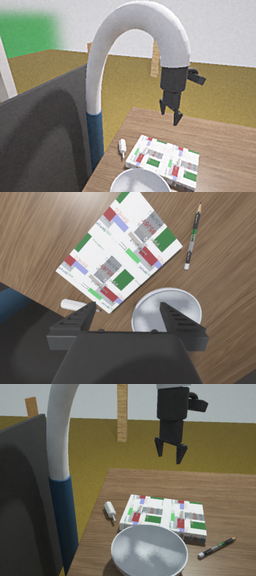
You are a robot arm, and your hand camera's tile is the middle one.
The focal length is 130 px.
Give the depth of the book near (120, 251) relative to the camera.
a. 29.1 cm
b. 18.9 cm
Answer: a.
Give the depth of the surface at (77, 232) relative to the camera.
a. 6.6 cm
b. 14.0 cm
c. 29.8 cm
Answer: c.
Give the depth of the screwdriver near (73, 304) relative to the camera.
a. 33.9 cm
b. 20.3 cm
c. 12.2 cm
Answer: a.
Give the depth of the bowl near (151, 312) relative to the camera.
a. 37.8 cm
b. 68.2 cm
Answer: a.
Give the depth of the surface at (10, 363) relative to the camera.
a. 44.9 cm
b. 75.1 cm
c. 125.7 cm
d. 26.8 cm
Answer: a.
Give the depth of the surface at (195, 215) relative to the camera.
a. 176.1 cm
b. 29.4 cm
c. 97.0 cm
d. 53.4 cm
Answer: b.
